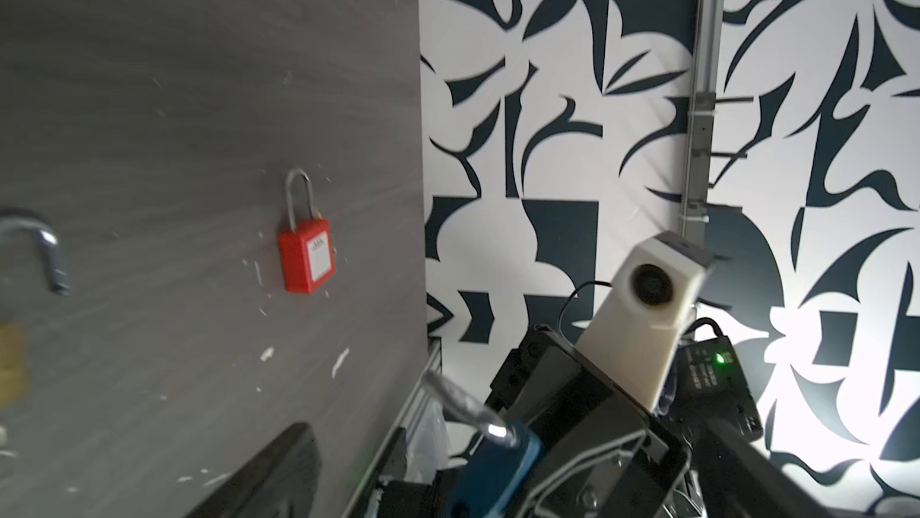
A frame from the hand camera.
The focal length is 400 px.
<question>Quick one: fingertip distance to the red padlock at 307,260?</question>
<answer>0.255 m</answer>
